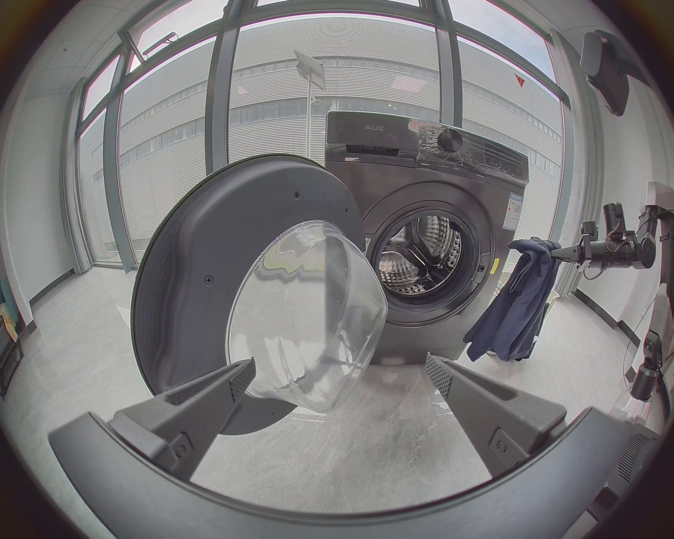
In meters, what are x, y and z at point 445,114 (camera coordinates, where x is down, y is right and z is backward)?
(-0.961, 0.676, -0.810)

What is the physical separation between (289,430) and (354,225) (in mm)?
631

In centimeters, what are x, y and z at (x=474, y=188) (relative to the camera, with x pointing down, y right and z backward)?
(-20.7, 35.8, -37.8)

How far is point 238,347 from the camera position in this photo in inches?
6.62

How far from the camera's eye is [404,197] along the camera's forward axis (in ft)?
1.362

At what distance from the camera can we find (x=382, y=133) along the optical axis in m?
0.342

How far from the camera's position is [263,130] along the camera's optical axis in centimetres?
97.7

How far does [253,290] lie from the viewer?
0.568 feet

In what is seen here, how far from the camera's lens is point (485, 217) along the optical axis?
0.411m

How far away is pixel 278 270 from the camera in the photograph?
0.190 m

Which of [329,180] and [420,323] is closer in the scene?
[329,180]

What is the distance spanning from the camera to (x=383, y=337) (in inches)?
23.85

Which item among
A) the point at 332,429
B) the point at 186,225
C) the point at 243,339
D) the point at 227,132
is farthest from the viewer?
the point at 227,132

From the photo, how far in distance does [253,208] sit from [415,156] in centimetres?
38.7

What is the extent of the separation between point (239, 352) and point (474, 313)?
0.708 meters

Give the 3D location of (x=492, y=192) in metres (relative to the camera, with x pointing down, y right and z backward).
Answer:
(-0.205, 0.422, -0.375)

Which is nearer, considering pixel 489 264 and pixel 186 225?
pixel 186 225

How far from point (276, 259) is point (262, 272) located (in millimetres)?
21

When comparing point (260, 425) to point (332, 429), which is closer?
point (260, 425)

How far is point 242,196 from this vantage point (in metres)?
0.139

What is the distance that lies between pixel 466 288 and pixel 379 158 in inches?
18.78

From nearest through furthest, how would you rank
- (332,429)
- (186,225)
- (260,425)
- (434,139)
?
(186,225), (260,425), (434,139), (332,429)

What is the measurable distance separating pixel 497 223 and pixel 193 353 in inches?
27.09
